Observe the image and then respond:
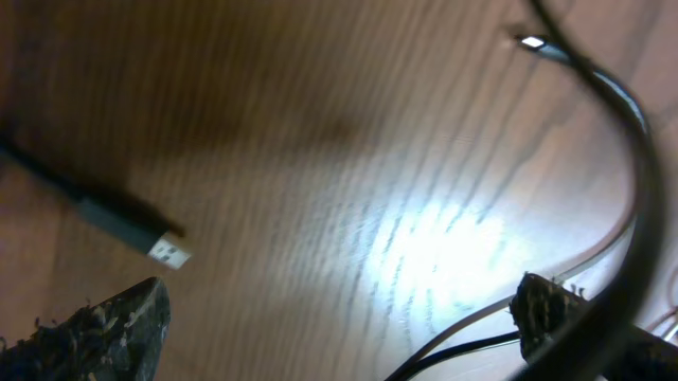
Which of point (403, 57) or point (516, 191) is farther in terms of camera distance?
point (516, 191)

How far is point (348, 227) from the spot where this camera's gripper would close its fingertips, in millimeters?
52

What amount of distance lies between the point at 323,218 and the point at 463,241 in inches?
2.60

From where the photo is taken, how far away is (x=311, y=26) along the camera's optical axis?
11.9 cm

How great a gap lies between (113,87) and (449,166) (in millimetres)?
127

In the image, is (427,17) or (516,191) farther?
(516,191)

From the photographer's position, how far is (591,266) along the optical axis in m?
0.175

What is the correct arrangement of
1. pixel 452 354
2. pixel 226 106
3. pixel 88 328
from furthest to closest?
pixel 452 354 → pixel 226 106 → pixel 88 328

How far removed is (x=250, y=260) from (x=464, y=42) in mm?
120

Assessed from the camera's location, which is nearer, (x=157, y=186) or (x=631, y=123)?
(x=157, y=186)

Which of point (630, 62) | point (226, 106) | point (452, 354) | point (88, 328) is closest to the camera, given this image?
point (88, 328)

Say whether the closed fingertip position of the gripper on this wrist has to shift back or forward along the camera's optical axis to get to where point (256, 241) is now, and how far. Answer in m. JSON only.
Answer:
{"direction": "forward", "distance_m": 0.044}

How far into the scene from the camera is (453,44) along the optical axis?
0.423 ft

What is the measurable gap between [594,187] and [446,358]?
11.0 cm

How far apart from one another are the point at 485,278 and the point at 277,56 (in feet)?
0.448

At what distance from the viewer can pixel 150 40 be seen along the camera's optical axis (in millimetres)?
111

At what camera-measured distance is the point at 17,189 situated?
4.61 inches

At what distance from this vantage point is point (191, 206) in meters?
0.129

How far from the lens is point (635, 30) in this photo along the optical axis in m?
0.140

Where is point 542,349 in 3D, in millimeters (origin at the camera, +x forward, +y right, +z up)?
(83, 50, -39)

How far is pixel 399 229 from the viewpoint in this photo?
0.486 feet

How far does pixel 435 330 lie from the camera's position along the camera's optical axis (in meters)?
0.169

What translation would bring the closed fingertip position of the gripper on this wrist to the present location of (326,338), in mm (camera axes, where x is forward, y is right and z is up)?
(64, -4, -34)

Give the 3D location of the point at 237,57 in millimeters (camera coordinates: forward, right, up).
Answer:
(117, -34, 45)

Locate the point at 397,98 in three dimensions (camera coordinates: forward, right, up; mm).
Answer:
(131, 24, 34)

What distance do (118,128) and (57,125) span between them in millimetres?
18

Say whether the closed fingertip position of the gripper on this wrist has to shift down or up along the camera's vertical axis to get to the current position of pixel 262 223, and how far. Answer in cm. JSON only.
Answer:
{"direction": "up", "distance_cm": 2.1}
